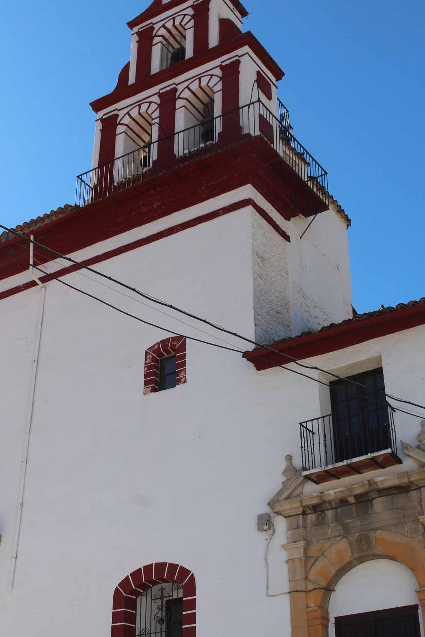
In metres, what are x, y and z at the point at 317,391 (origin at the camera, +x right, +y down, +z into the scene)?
(1.48, 1.03, 13.47)

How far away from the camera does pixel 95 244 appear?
57.1 ft

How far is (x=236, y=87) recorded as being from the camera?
17.7 m

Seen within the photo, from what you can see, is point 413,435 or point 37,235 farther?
point 37,235

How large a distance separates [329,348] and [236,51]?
285 inches

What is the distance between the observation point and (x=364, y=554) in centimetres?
1205

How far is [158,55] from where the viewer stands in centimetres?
1989

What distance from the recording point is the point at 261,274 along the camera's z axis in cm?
1536

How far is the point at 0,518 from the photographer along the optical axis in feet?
50.7

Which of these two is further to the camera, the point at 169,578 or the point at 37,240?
the point at 37,240

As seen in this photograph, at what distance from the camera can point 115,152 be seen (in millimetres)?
18697

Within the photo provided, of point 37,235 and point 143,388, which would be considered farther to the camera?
point 37,235

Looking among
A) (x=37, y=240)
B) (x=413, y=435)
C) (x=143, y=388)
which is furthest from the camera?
(x=37, y=240)

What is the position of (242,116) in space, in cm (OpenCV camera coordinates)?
(56, -368, 1721)

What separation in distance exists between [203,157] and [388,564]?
7.65m

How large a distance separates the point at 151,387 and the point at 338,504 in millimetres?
3932

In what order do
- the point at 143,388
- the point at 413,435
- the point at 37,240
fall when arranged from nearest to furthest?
the point at 413,435 → the point at 143,388 → the point at 37,240

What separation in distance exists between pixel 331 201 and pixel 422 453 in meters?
8.35

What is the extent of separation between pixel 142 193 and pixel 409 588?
27.5 ft

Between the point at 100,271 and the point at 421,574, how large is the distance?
26.0ft

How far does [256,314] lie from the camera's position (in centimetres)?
1476

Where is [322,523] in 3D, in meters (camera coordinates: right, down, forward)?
(1.43, 2.68, 12.51)

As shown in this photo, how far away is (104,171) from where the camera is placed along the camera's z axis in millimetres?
18493
